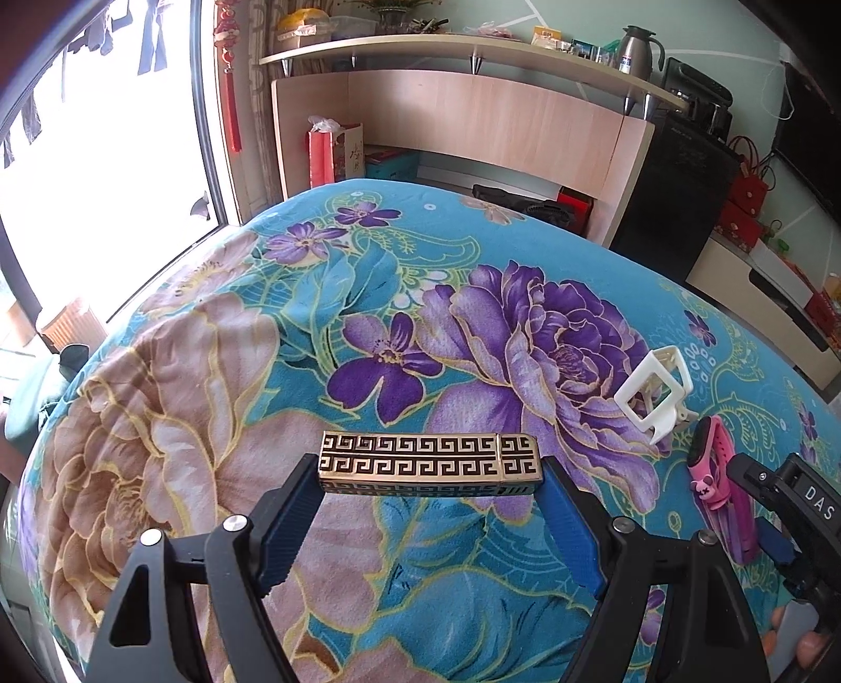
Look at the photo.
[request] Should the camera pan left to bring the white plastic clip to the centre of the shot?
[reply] no
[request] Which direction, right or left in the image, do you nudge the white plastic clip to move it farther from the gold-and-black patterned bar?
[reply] right
